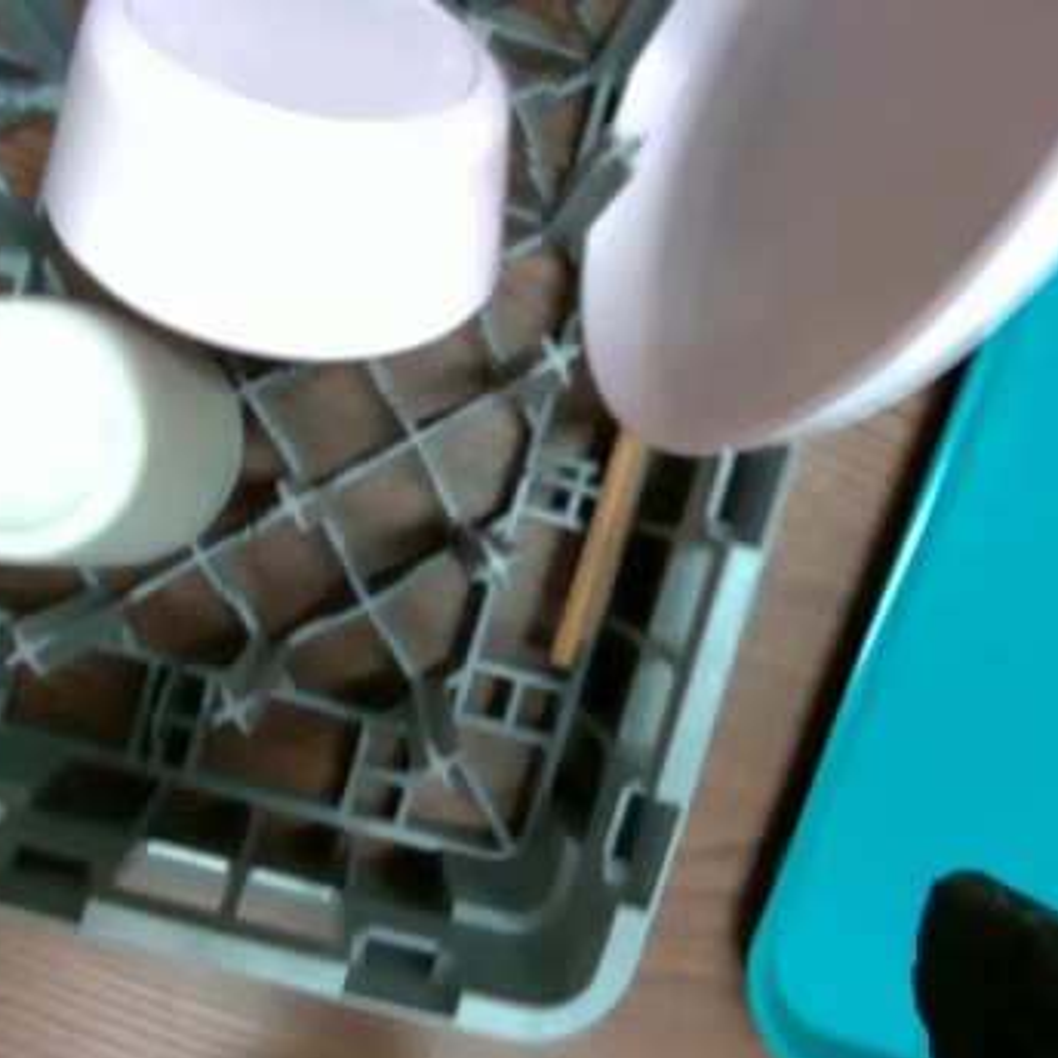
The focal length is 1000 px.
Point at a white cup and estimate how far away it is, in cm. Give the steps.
Location: (63, 429)
Edges: (63, 302), (63, 561)
Size in the image = 561 - 302 = 259 px
True size ≈ 5.6 cm
Depth = focal length · true size / size in the image = 1000 · 5.6 / 259 = 21.6 cm
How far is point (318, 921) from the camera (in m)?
0.27
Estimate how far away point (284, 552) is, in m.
0.34
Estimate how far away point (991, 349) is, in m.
0.33
